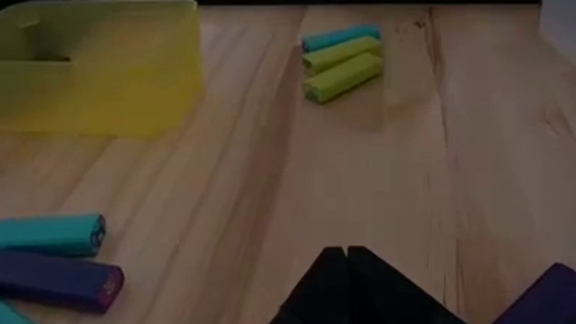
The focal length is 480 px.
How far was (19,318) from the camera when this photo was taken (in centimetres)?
23.7

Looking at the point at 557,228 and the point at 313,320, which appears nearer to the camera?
the point at 313,320

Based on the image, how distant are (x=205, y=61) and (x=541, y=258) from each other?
35.1cm

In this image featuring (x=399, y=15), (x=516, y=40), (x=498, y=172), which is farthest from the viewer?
(x=399, y=15)

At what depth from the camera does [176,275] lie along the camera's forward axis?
269 mm

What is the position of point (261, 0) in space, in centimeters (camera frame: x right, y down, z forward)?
(-3.2, -19.5, 59.2)

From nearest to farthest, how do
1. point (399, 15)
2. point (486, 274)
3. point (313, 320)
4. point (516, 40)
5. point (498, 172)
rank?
point (313, 320)
point (486, 274)
point (498, 172)
point (516, 40)
point (399, 15)

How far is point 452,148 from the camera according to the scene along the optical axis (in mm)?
339

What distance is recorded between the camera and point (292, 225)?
0.292 metres

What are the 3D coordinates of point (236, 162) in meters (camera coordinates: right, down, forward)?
(-0.037, 0.000, 0.348)

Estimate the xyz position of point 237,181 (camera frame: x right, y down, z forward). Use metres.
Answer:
(-0.034, 0.013, 0.331)

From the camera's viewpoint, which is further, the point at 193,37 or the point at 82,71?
the point at 193,37

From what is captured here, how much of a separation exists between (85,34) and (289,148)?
0.248 meters

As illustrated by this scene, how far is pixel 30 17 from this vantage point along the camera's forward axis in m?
0.464

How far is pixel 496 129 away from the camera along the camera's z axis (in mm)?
353

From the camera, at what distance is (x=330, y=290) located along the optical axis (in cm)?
7.9

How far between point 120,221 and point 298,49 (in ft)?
0.857

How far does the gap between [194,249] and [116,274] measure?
0.046 m

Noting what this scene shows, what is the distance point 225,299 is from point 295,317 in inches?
7.59

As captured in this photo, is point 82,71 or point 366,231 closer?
point 366,231

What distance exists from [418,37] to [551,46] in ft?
0.410

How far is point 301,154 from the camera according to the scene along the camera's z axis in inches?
13.71

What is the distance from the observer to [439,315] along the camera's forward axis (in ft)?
0.226
